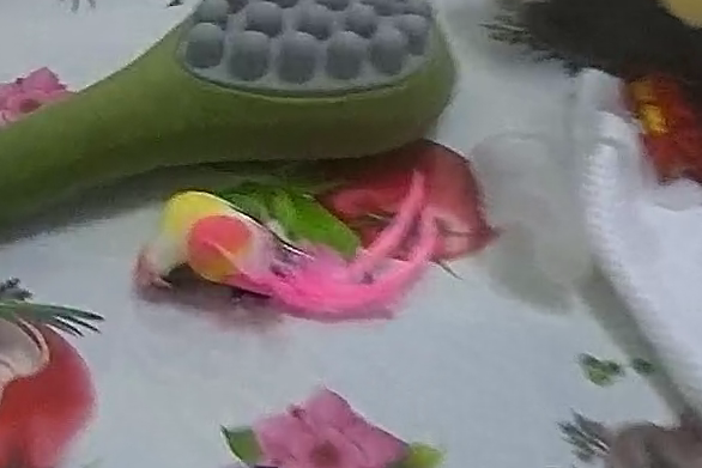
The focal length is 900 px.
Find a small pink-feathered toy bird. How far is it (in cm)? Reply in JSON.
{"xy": [209, 239], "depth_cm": 25.5}
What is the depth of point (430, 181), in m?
0.332
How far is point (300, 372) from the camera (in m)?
0.259
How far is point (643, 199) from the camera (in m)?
0.336
